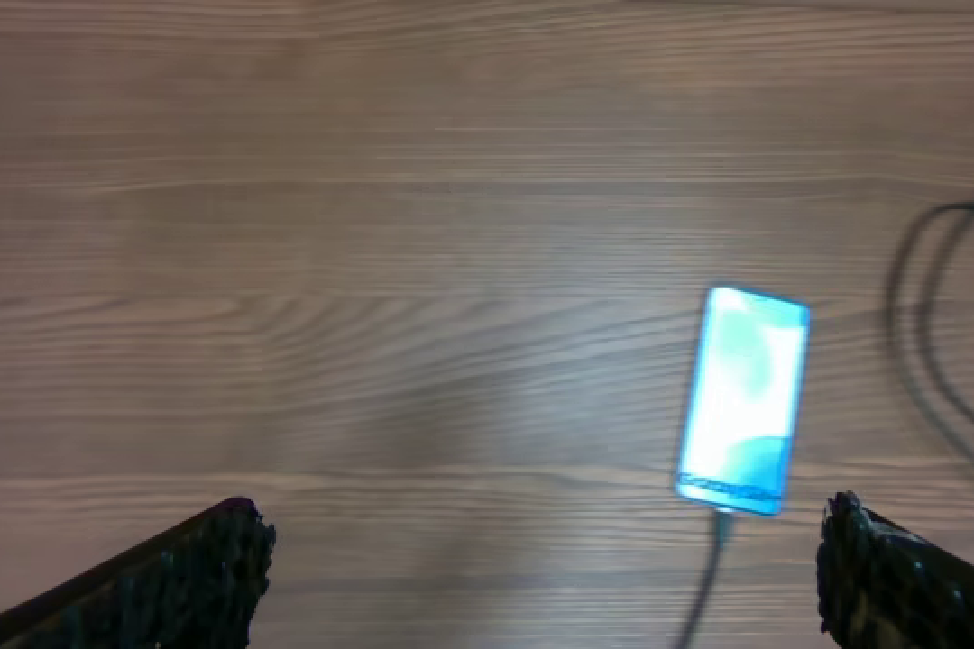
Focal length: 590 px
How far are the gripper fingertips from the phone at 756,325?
About 15 inches
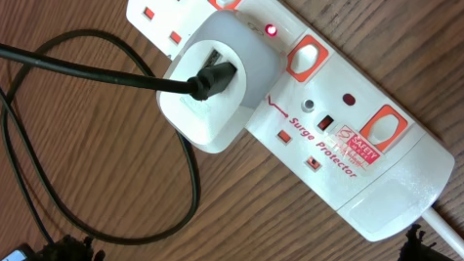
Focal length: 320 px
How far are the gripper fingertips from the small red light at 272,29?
About 5 inches
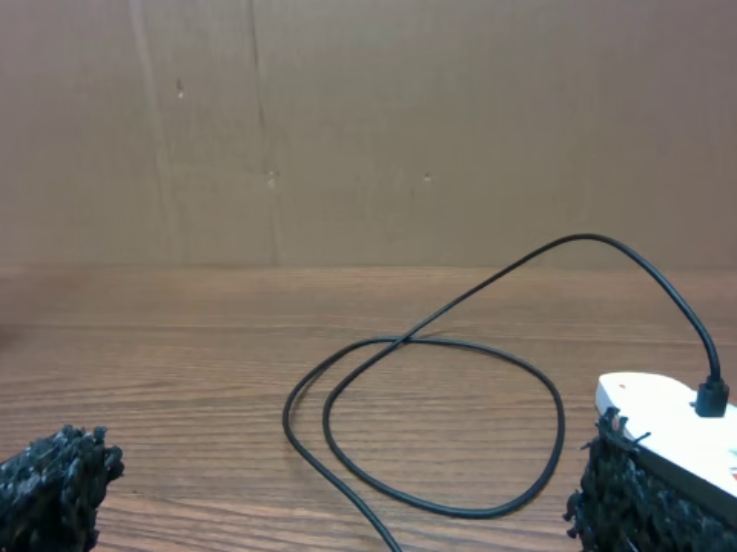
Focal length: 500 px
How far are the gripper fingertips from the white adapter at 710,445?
About 11 inches
